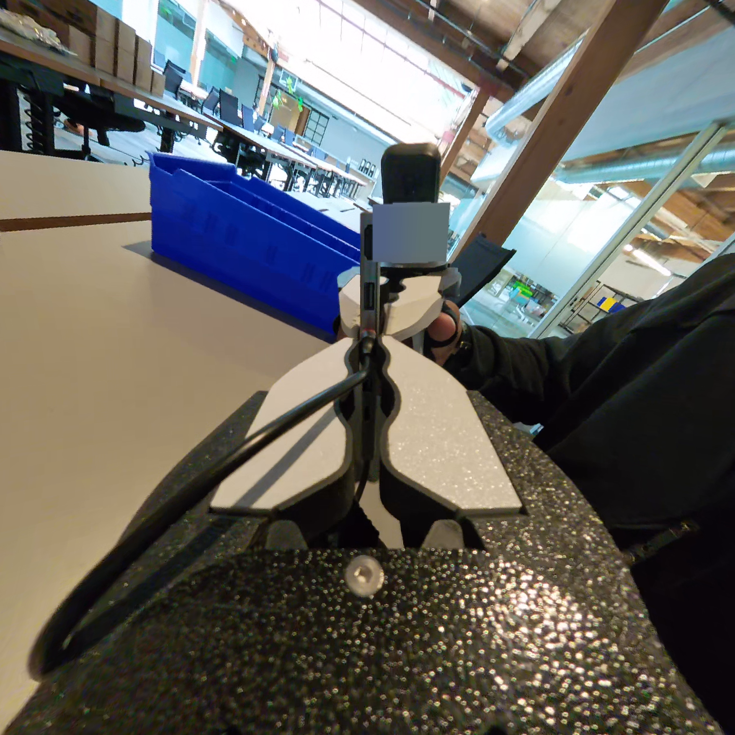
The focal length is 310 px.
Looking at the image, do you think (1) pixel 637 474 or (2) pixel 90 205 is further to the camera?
(2) pixel 90 205

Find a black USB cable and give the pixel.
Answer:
(283, 424)

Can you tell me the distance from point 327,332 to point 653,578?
381mm

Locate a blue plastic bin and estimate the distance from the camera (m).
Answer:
(246, 238), 0.346 m

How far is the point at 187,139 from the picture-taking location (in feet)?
13.427

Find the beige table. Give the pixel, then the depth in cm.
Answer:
[99, 358], 21.6 cm

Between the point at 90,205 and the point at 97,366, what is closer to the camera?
the point at 97,366

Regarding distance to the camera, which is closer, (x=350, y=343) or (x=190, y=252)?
(x=350, y=343)

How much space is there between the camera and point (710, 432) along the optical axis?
0.240 m

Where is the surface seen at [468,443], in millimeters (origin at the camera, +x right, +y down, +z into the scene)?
(26, 20, 79)

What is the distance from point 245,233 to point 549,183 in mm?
5552

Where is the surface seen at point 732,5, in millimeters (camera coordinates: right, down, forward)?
(2817, -2794, 2378)

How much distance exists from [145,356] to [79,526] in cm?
13.1

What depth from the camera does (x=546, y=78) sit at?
322.2cm

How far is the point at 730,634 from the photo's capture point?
0.624 ft

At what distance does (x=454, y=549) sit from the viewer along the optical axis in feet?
0.187

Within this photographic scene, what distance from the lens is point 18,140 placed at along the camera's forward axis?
160.5cm

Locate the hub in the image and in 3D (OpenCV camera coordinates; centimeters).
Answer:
(369,294), at (0.1, -3.5, 14.9)

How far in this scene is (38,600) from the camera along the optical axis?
118 mm

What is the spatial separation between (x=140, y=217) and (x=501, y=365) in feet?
1.705

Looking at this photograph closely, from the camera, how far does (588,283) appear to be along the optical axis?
278.0 centimetres
